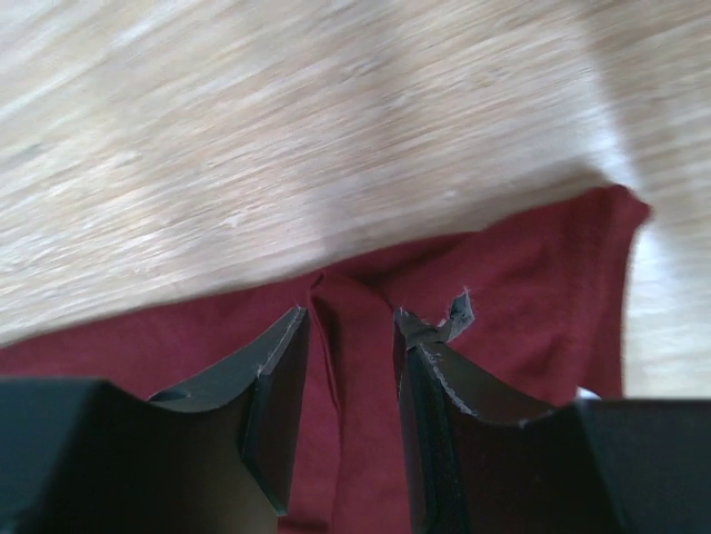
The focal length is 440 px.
(1) For point [484, 359] and point [72, 364], whose distance to the camera is larger? Answer in JSON.
Solution: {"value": "point [72, 364]"}
(2) Please report the distance between the lens and point [451, 472]. Report lengths in inches. Answer in JSON.
Solution: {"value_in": 2.5}
(3) Verify: point [692, 125] has smaller depth from the camera than point [228, 275]. Answer in JSON.
Solution: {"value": true}
